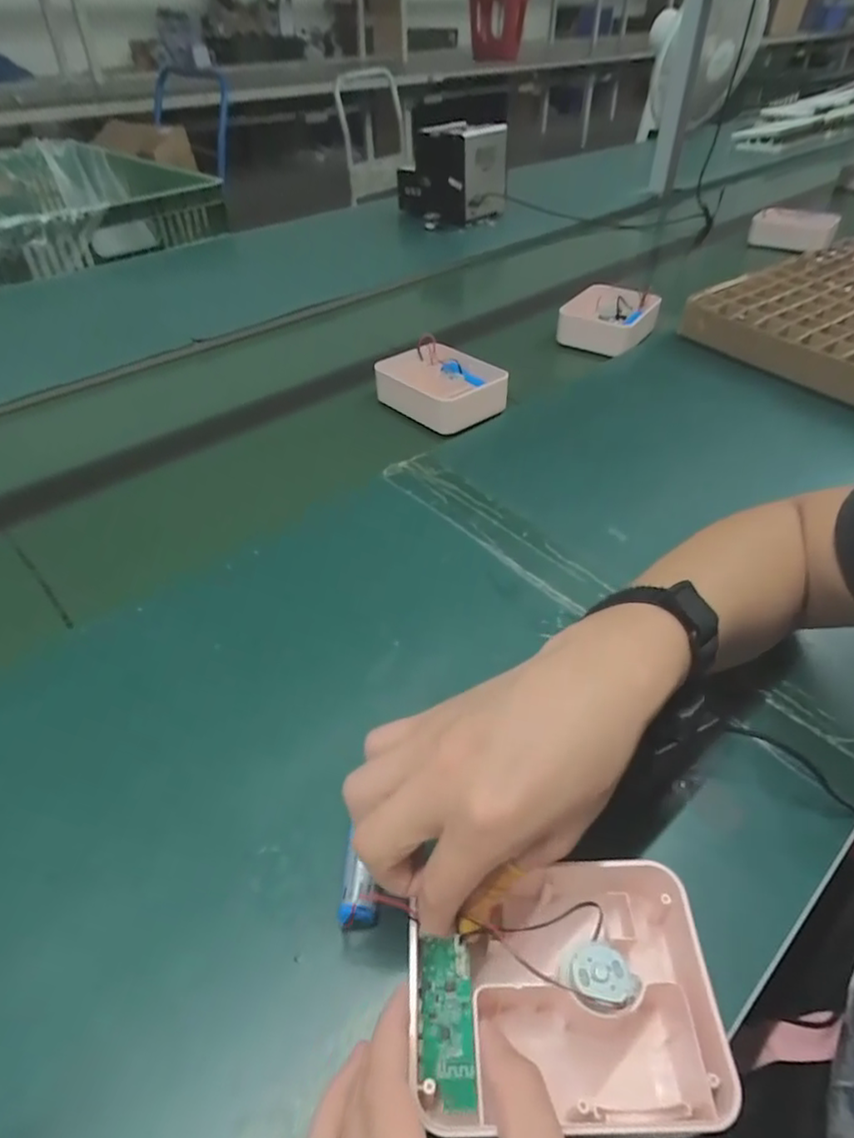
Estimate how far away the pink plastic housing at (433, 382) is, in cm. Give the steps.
Edges: (377, 361), (499, 413)
Actual span: about 14.7 cm
Apparent span = sqrt((499 - 377)^2 + (413 - 361)^2) = 133 px
Focal length: about 650 px
Depth = focal length * actual span / apparent span = 650 * 14.7 / 133 = 71.8 cm
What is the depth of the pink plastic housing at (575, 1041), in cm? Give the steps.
Edges: (408, 1039), (729, 1041)
Actual span: about 14.4 cm
Apparent span = sqrt((729 - 408)^2 + (1041 - 1039)^2) = 321 px
Depth = focal length * actual span / apparent span = 650 * 14.4 / 321 = 29.2 cm
